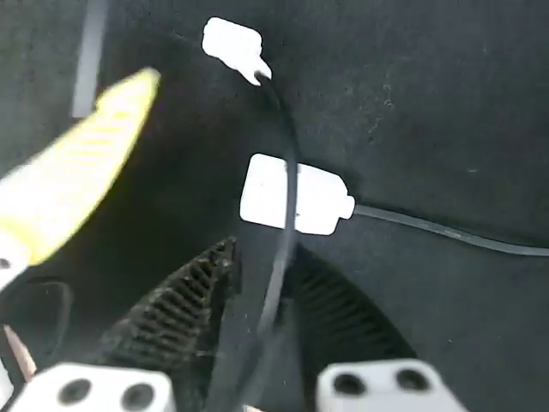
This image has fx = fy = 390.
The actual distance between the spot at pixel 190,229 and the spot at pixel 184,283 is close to 0.108 m.
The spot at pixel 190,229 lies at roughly 0.214 m from the camera.
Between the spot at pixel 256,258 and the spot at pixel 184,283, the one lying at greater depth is the spot at pixel 256,258.
